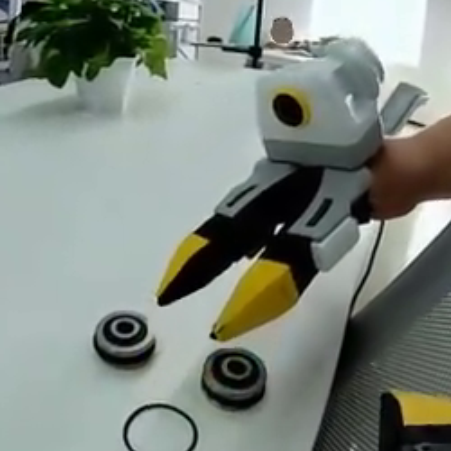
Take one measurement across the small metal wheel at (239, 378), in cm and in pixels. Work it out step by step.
Physical size ~ 4.1 cm
Endpoints: (202, 378), (266, 378)
Size in pixels = 266 - 202 = 64 px
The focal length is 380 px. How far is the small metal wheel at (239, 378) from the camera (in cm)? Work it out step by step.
Depth = focal length * physical size / size in pixels = 380 * 4.1 / 64 = 24.3 cm
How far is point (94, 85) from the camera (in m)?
0.810
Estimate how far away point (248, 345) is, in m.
0.280
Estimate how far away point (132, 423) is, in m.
0.214
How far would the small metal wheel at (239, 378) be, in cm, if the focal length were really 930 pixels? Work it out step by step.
Depth = focal length * physical size / size in pixels = 930 * 4.1 / 64 = 59.6 cm
